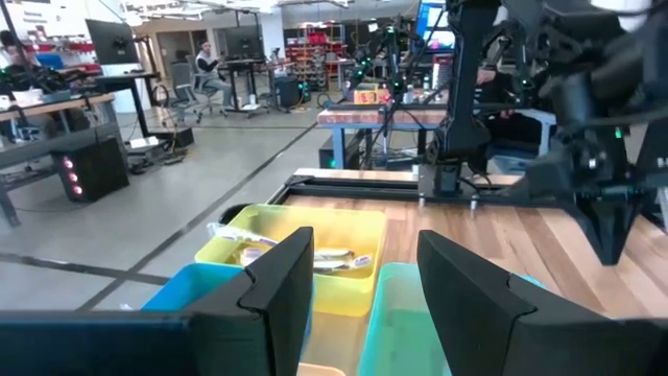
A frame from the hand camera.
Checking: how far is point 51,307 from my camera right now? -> approximately 176.2 centimeters
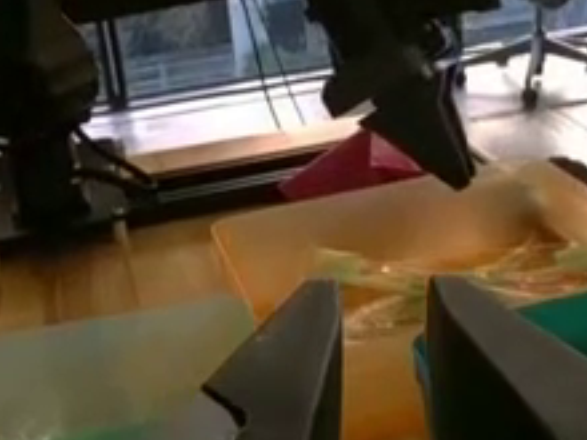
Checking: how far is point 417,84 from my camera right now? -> approximately 50.4 centimeters
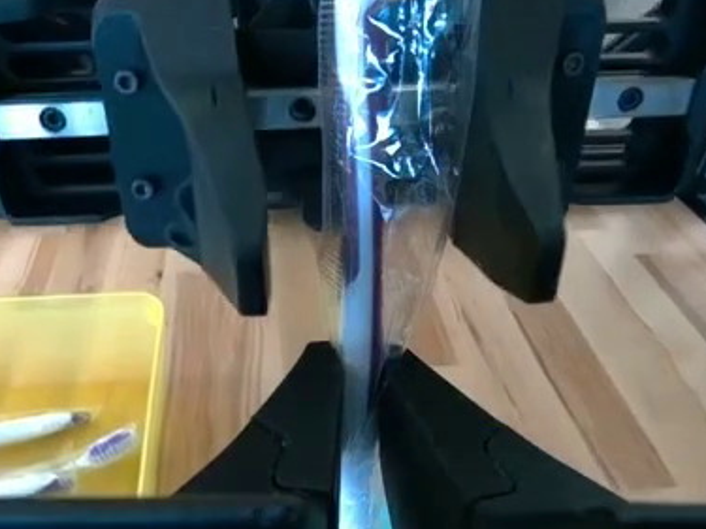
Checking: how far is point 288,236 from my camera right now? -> approximately 53.6 centimeters
